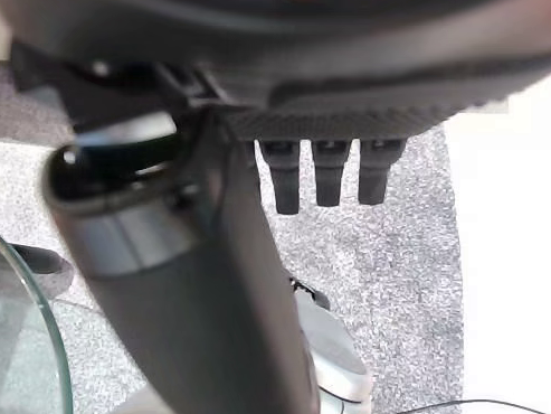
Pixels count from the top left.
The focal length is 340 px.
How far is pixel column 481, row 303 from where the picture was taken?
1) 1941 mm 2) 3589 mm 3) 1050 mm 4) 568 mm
4

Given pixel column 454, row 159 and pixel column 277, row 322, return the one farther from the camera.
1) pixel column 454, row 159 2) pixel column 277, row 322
1

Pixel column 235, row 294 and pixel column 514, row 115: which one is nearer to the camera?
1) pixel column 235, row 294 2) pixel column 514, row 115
1

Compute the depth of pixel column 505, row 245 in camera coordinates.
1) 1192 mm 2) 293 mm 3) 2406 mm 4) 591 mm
4

